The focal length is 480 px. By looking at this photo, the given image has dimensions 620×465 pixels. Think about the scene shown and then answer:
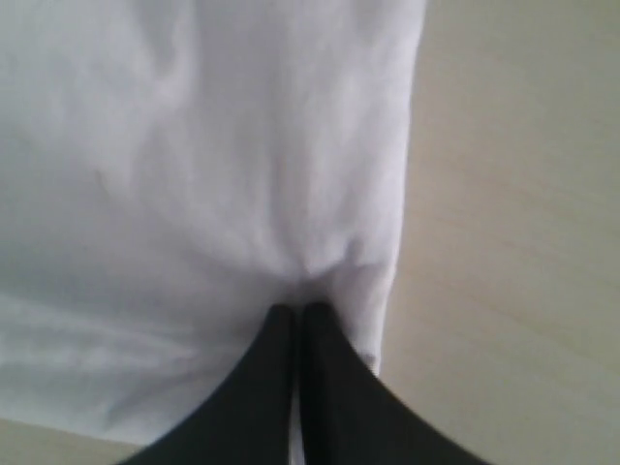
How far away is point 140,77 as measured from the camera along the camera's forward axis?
4.43 inches

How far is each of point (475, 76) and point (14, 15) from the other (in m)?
0.110

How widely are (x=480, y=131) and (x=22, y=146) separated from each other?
0.110 metres

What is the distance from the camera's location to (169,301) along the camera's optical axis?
0.122m

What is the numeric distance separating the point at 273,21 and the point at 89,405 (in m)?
0.109

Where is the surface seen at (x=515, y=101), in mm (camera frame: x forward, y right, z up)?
(116, 50, 27)

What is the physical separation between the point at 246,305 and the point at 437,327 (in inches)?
1.95

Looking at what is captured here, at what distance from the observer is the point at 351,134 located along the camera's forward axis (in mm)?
113

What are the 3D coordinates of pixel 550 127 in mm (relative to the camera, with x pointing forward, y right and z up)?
(116, 58, 20)

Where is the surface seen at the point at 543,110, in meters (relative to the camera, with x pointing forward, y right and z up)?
(0.116, 0.057, 0.024)

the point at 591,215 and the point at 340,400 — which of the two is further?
the point at 591,215

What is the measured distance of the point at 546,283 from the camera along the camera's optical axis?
120 millimetres

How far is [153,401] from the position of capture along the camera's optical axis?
0.419ft

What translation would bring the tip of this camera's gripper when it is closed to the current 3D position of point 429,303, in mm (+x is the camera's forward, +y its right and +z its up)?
(3, 32, 8)

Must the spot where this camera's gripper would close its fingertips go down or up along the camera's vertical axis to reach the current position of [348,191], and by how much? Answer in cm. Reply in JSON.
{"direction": "up", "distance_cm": 3.7}

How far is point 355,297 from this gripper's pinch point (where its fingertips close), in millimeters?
16

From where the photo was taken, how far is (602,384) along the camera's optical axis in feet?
0.401

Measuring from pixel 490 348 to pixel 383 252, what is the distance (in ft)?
0.123

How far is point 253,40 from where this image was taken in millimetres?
110

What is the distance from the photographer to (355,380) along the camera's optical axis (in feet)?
0.270

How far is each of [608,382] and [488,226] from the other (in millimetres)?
50

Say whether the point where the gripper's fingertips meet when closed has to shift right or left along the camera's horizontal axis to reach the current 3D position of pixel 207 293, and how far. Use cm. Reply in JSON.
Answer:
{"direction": "left", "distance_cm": 2.5}

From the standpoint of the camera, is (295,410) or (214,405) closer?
(214,405)

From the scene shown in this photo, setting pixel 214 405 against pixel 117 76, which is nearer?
pixel 214 405

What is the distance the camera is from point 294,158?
0.372 ft
